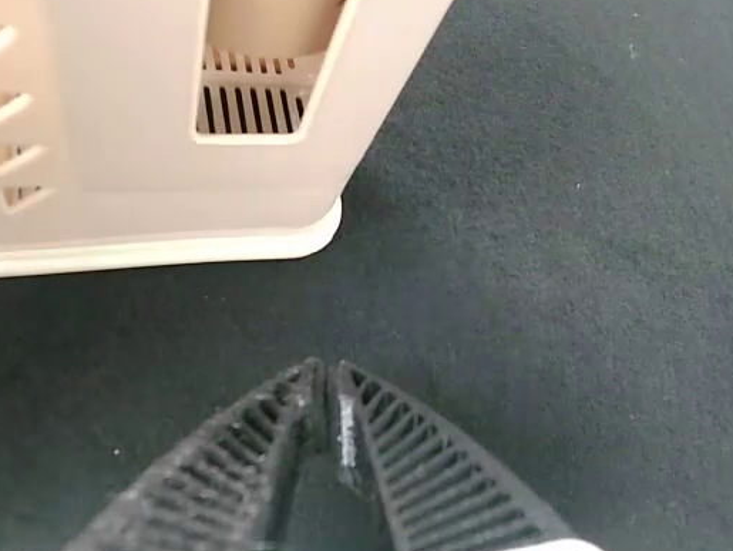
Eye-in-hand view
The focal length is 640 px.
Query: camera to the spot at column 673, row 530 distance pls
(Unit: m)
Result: Depth: 0.185 metres.
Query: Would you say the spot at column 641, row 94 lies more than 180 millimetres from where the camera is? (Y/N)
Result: Y
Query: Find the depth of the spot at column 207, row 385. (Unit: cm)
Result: It's 16.2 centimetres away.
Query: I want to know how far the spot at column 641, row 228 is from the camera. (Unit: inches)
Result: The depth is 8.5 inches.
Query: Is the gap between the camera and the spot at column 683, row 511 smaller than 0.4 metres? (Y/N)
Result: Y
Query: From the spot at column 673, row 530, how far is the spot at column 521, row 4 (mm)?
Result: Roughly 183 millimetres.
